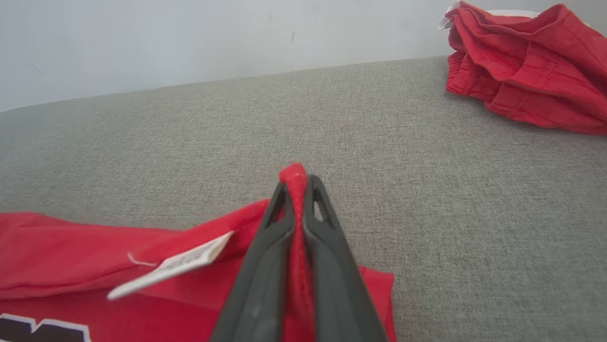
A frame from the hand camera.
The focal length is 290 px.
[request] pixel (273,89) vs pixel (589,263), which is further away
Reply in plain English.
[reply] Between pixel (273,89) and pixel (589,263), the greater distance from the camera belongs to pixel (273,89).
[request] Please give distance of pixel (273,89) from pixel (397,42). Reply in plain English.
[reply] In the real scene, pixel (273,89) and pixel (397,42) are separated by 258 mm, point to point.
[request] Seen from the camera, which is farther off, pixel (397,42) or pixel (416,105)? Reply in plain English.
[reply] Of pixel (397,42) and pixel (416,105), the camera is farther from pixel (397,42).
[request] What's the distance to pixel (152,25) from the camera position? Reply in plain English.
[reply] Judging by eye, pixel (152,25) is 474 mm from the camera.
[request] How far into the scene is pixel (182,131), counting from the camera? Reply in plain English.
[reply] The z-distance from the camera to pixel (182,131) is 252 mm.
